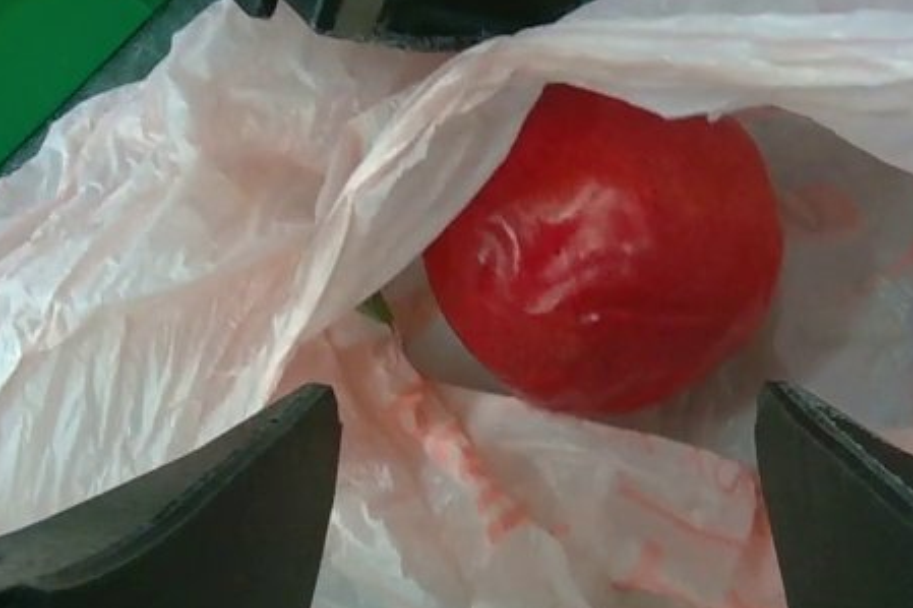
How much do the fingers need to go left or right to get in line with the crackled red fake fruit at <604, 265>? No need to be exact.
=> Right: 1 centimetre
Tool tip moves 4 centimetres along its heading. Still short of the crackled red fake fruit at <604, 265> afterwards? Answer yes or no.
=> No
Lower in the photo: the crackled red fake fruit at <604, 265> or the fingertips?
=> The fingertips
